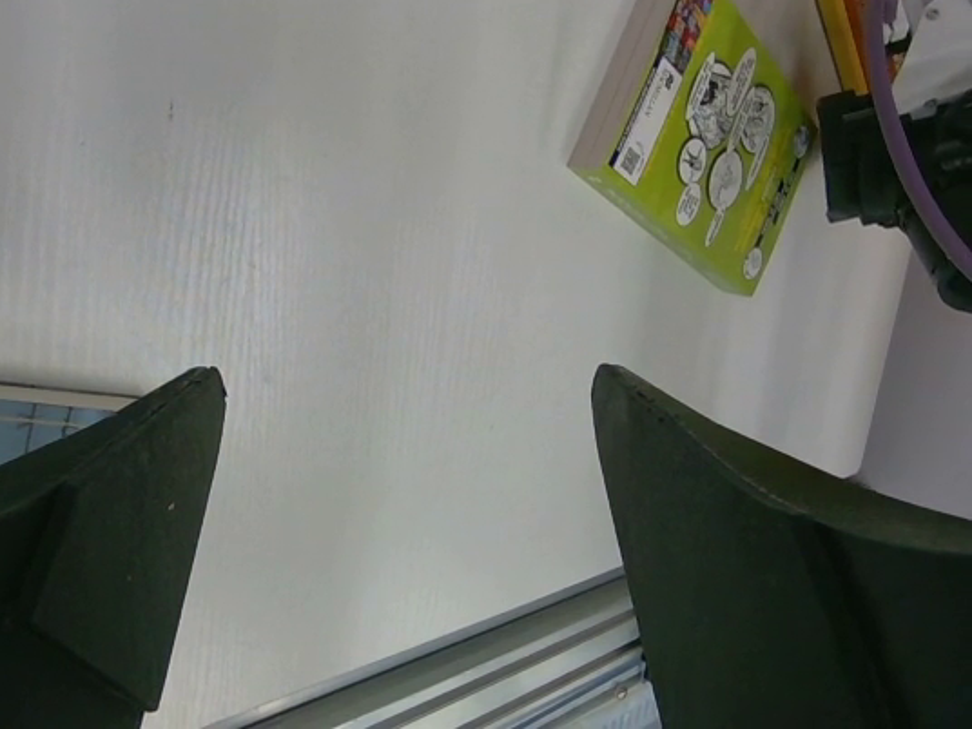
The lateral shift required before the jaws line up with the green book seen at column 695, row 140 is 6.6 inches right.
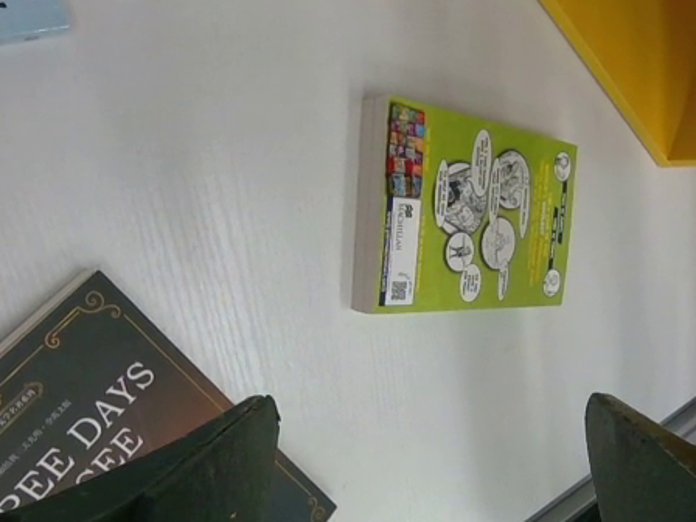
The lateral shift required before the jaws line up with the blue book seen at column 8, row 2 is 6.5 inches left.
